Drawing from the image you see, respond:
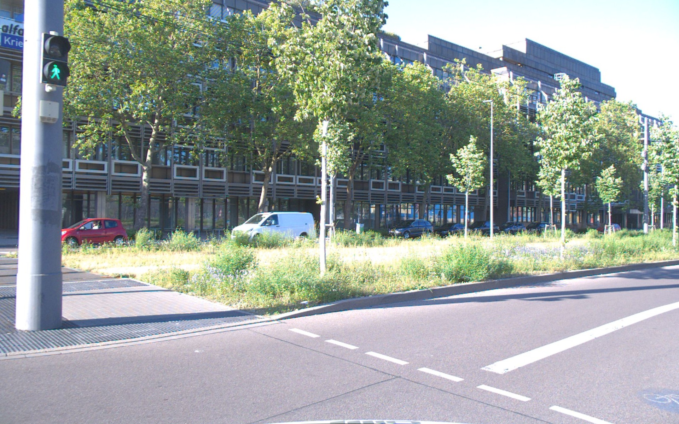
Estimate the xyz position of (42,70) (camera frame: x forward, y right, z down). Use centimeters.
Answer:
(646, -342, -149)

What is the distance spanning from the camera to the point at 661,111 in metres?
25.2

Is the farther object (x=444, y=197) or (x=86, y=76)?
(x=444, y=197)

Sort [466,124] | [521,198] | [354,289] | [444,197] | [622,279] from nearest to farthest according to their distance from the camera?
1. [354,289]
2. [622,279]
3. [466,124]
4. [444,197]
5. [521,198]

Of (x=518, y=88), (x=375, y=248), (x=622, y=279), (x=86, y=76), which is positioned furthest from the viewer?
(x=518, y=88)

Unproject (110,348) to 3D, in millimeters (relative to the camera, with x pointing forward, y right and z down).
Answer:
(5849, -2399, 1363)

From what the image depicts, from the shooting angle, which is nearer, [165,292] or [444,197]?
[165,292]

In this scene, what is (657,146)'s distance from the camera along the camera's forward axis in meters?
25.0

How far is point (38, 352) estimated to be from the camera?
5644mm

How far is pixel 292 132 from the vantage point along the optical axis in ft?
128

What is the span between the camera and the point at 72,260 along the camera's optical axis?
590 inches

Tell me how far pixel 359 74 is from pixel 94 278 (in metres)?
6.38

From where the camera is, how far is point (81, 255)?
1599 centimetres

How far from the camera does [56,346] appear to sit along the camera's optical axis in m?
5.87

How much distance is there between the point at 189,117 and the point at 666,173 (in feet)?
116

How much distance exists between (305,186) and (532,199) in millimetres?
37823

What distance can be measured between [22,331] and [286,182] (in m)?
47.5

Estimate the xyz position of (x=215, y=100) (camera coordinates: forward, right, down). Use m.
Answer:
(39.34, -8.91, -7.08)

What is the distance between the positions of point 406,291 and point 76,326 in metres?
5.28

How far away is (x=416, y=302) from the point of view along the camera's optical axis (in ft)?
31.8

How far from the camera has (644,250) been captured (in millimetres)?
23375

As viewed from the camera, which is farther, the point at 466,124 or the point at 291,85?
the point at 466,124

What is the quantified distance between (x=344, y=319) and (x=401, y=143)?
41.1 m
